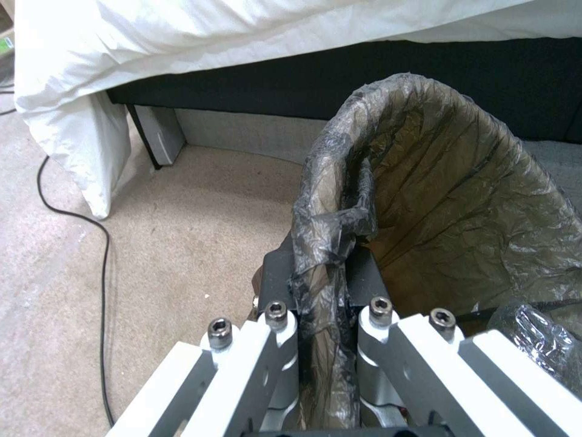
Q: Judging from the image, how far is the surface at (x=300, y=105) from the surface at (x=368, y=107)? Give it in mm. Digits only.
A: 474
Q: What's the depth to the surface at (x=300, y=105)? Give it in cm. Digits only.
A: 59.7
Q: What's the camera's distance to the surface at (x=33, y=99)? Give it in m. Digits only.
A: 0.660
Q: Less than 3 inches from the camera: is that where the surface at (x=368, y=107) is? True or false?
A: False
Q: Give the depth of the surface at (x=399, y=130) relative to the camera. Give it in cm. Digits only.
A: 16.1
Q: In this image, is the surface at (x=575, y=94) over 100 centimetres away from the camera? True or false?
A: False
